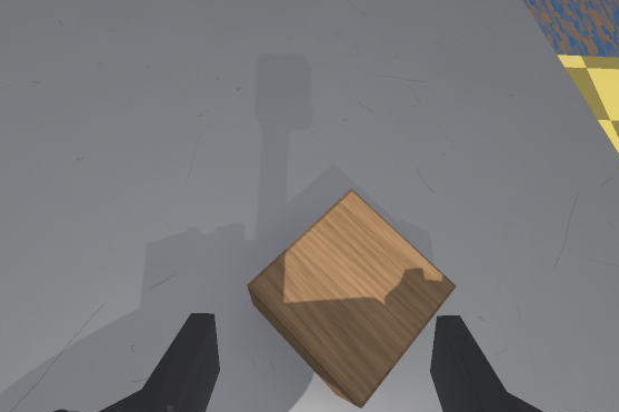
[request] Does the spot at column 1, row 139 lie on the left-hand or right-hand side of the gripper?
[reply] left
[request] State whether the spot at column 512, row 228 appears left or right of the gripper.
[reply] right
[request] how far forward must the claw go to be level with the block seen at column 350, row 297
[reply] approximately 2.5 centimeters
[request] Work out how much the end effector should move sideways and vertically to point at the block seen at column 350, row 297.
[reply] right: 0.9 centimeters; up: 0.0 centimeters
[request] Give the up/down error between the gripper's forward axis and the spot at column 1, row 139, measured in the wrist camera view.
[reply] up: 4.4 centimeters
